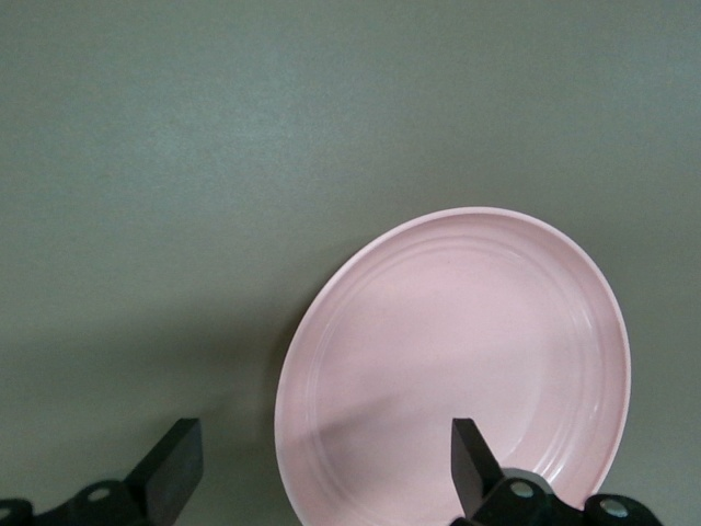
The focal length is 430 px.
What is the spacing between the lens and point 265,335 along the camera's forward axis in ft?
0.683

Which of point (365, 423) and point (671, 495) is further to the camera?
point (671, 495)

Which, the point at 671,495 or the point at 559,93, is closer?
the point at 559,93

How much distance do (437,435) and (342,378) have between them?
0.216 ft

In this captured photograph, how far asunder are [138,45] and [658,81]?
292 mm

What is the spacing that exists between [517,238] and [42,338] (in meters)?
0.230

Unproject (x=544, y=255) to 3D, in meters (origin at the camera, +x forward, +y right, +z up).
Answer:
(0.227, 0.103, 0.006)

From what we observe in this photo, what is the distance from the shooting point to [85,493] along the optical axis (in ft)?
0.337

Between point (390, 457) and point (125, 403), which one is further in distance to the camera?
point (390, 457)

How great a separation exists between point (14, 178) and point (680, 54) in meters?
0.367

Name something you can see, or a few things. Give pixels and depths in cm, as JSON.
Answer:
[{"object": "pink plate", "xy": [460, 351], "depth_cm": 23.3}]

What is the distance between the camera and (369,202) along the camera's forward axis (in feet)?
0.712

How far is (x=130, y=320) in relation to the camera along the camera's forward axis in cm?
19.1

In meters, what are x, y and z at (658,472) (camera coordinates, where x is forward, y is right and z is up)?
(0.283, 0.204, -0.138)

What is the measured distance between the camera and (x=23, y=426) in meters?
0.183

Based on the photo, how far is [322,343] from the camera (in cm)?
20.7

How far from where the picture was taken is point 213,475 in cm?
20.6

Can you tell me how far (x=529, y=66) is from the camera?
235 millimetres
